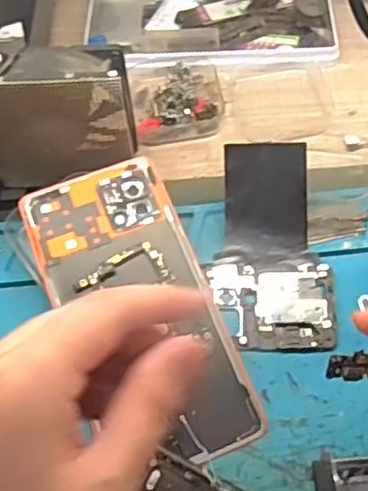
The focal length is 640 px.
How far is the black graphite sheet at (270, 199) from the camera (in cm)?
34.7
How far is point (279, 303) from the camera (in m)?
0.330
